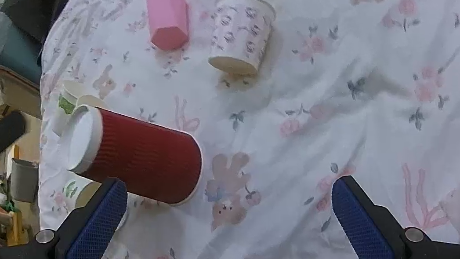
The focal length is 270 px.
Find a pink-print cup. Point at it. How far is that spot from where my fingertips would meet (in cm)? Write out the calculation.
Where the fingertips would meet: pixel (231, 179), depth ≈ 12.9 cm
Pink-print cup: pixel (243, 17), depth ≈ 26.7 cm
Ahead = object depth − fingertip depth = 26.7 − 12.9 = 13.8 cm
Right of the fingertips ≈ 1.4 cm
Down from the fingertips ≈ -12.5 cm
Straight-line distance = √(ahead² + right² + down²) = √(13.8² + 1.4² + (-12.5)²) = 18.7 cm
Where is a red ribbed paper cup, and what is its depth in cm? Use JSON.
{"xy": [157, 160], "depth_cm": 23.7}
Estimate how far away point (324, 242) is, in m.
0.187
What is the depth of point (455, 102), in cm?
16.4
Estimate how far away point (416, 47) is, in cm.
20.2
